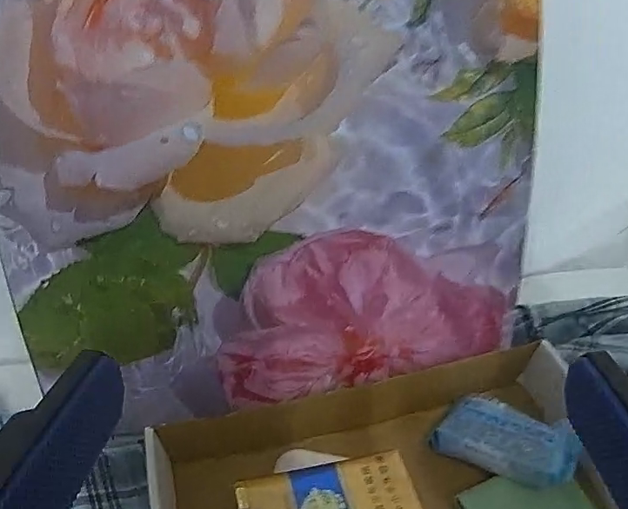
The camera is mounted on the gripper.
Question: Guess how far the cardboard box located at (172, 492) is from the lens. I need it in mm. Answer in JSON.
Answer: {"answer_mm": 256}

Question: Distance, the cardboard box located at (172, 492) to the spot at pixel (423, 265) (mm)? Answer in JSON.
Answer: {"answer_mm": 184}

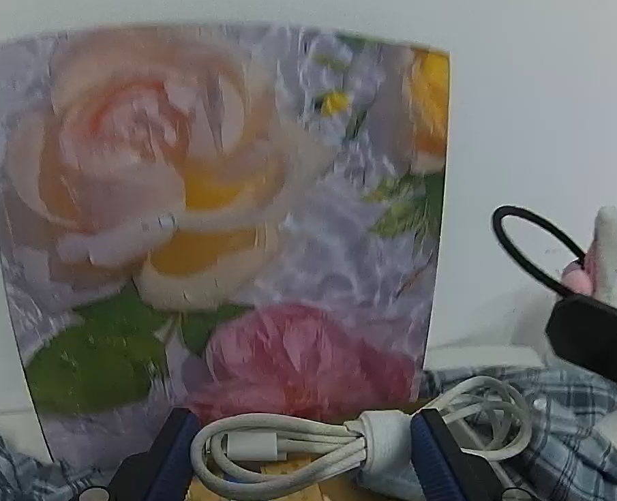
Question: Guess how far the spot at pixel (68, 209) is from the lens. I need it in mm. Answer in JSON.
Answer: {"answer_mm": 211}

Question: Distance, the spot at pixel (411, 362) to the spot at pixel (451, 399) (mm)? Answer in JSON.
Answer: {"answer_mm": 181}

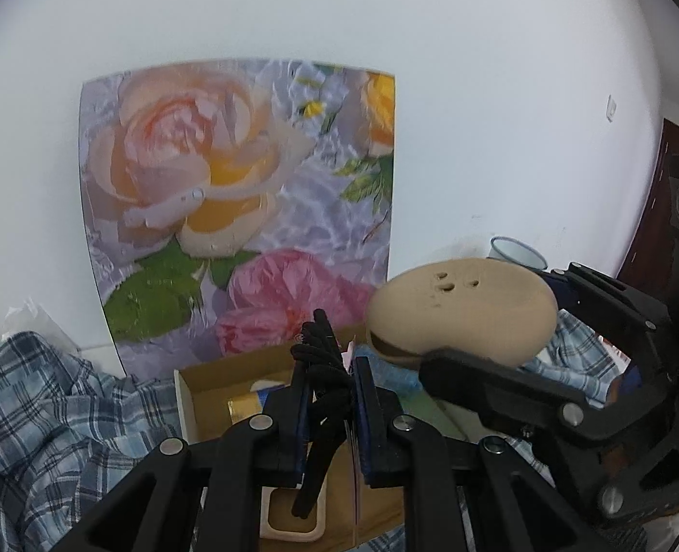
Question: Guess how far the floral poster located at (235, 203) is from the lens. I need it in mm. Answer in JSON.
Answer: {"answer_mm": 232}

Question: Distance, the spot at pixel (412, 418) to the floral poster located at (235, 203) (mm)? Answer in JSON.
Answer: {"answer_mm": 214}

